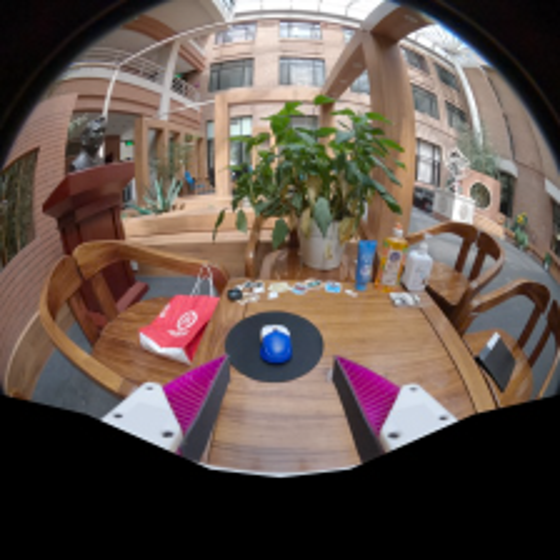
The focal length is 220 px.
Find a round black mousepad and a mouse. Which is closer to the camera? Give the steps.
Round black mousepad: pixel (243, 341), depth ≈ 46.9 cm
Mouse: pixel (276, 341), depth ≈ 41.5 cm
Comparison: 41.5 < 46.9
Closer: mouse
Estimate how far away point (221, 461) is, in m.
0.230
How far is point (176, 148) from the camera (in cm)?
473.7
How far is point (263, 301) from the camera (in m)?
0.610
